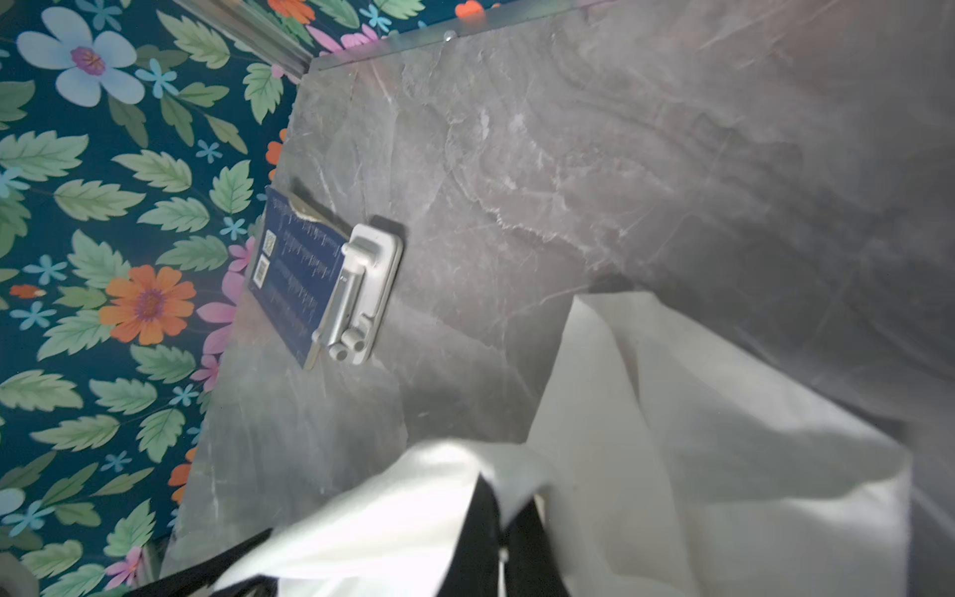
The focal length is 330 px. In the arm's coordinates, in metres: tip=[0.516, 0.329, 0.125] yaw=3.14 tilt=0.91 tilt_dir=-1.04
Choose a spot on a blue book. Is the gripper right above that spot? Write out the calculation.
Blue book: pixel (300, 257)
Where the gripper would land: (601, 437)
Error right in the image: about -0.311 m
Error up in the image: about 0.157 m
Image right, in the arm's axes = (cos(yaw), sin(yaw)) = (cos(3.14), sin(3.14)) = (-1.000, 0.002)
Image up, in the arm's axes = (-sin(yaw), cos(yaw)) = (-0.002, -1.000)
Move = error right * image right + error up * image up = -0.311 * (-1.000, 0.002) + 0.157 * (-0.002, -1.000) = (0.311, -0.158) m
Goal = tip + move = (0.516, 0.329) + (0.311, -0.158) = (0.827, 0.171) m
Distance to move = sqrt(0.311^2 + (-0.158)^2) = 0.349 m
Lined up (within 0.02 m)? 0.349 >= 0.02, so no
